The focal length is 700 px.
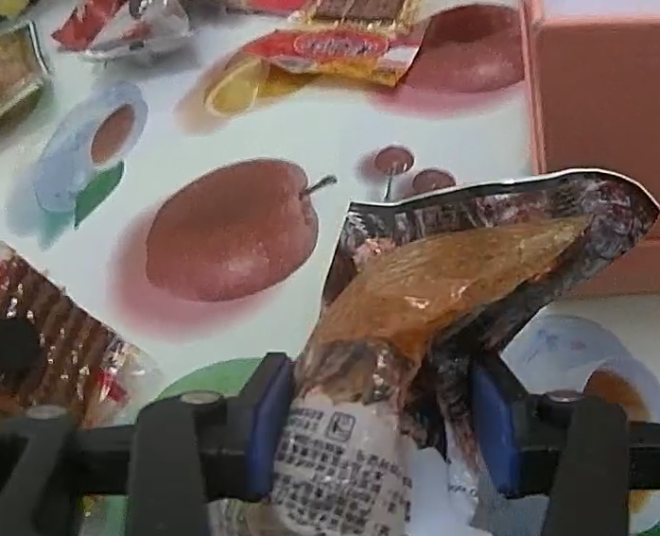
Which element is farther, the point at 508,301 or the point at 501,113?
the point at 501,113

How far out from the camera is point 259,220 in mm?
311

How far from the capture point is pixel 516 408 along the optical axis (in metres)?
0.103

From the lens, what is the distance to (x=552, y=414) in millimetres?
97

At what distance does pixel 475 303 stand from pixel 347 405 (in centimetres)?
3.1

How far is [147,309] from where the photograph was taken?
29.4cm

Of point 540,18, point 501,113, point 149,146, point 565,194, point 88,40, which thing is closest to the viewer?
point 565,194

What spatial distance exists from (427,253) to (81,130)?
311 millimetres

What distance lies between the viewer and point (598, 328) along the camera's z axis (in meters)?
0.237

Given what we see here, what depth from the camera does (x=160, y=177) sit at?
34.7cm

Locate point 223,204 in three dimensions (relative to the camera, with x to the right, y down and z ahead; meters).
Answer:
(-0.050, -0.029, 0.324)

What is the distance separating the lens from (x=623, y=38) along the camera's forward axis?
6.15 inches

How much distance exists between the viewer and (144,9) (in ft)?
1.297

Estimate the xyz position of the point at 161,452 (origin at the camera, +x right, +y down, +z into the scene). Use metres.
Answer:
(-0.021, 0.023, 0.084)

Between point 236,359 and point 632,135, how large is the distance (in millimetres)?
164

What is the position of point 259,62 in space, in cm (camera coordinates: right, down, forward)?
(-4.1, -11.7, 38.8)

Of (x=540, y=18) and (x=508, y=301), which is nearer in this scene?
(x=508, y=301)

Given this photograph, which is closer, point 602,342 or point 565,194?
point 565,194

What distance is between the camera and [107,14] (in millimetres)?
444

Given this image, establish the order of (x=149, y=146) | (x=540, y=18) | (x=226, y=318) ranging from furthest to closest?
(x=149, y=146) > (x=226, y=318) > (x=540, y=18)

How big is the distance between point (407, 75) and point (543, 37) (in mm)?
194

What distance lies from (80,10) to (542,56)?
38.8 cm
